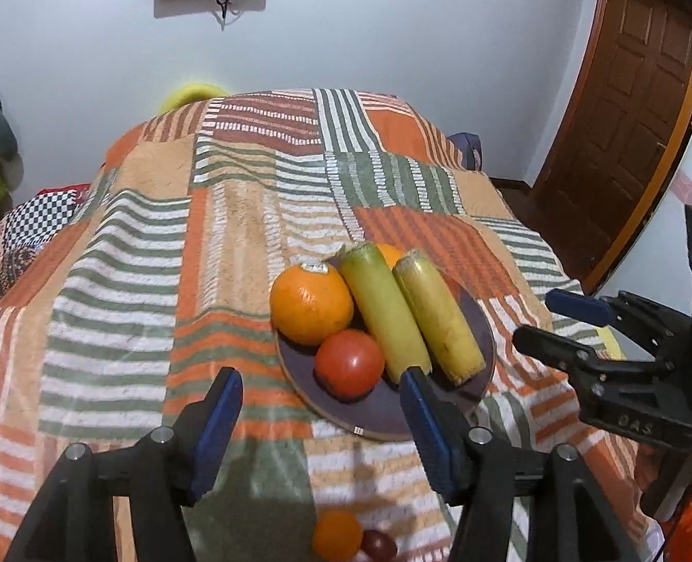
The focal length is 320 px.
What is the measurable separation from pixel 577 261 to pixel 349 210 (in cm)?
193.7

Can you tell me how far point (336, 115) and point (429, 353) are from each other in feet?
1.583

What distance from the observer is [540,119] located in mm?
1604

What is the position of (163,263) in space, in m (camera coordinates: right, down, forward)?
(-0.186, -0.019, 0.286)

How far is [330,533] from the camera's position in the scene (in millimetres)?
138

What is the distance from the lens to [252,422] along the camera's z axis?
19.2cm

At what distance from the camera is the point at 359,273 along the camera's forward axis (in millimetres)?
235

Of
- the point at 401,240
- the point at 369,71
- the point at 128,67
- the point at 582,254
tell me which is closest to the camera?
the point at 401,240

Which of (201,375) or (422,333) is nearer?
(201,375)

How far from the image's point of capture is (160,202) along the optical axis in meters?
0.332

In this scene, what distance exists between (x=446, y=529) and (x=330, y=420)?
0.394 ft

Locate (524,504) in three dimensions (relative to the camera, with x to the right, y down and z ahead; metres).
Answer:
(0.143, 0.170, 0.170)

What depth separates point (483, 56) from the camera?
1197 millimetres

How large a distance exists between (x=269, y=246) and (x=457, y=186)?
346 mm

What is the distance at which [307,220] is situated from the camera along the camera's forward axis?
1.207 feet

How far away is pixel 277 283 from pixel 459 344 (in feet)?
0.469

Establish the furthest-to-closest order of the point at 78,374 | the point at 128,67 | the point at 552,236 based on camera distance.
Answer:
the point at 552,236, the point at 128,67, the point at 78,374

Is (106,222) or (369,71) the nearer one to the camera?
(106,222)

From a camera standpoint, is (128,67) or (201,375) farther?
(128,67)

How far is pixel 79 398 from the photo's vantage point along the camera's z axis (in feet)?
0.568

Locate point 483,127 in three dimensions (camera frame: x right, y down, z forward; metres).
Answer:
(0.800, -0.883, 1.548)

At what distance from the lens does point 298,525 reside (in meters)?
0.154

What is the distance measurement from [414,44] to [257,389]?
147.5 cm
